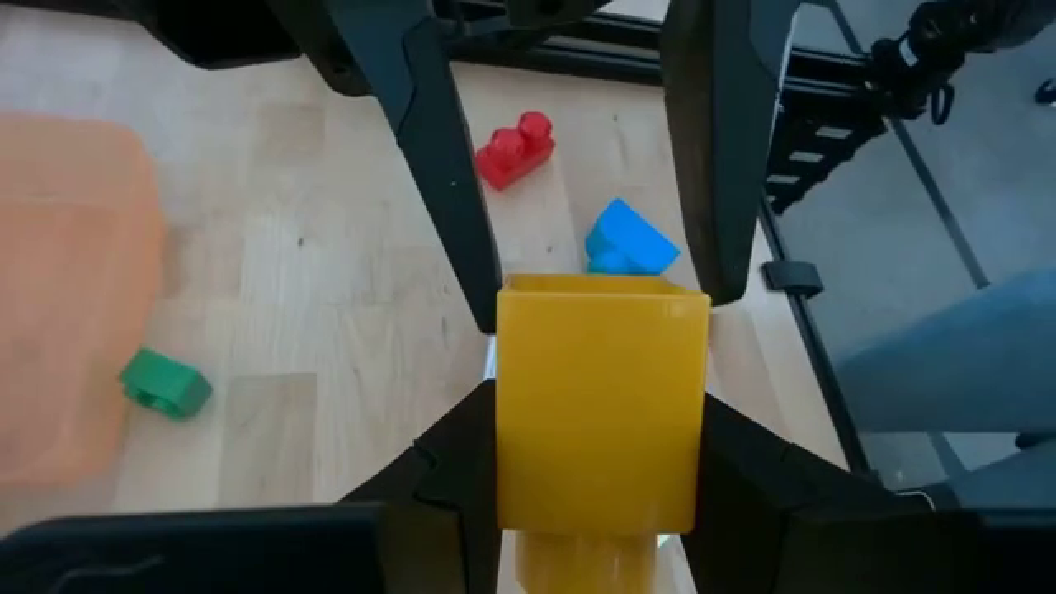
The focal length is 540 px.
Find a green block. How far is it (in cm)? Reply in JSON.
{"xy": [162, 380], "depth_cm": 27.0}
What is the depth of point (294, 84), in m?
0.41
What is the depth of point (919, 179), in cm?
211.5
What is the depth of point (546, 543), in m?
0.09
